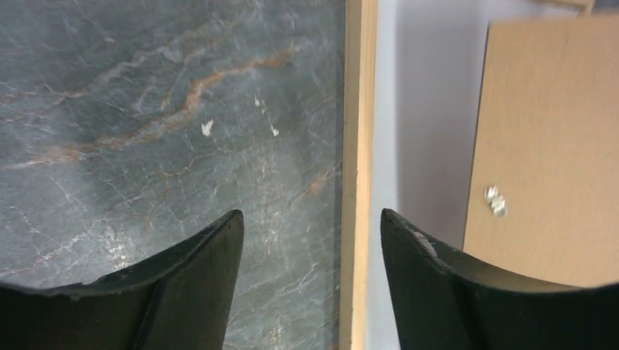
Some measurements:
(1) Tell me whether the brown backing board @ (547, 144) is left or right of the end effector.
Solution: Right, judging by the image.
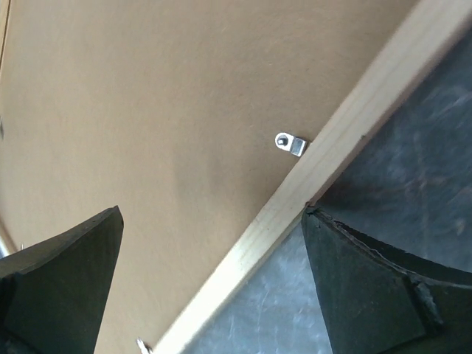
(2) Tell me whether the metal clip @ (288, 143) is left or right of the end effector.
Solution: Right, judging by the image.
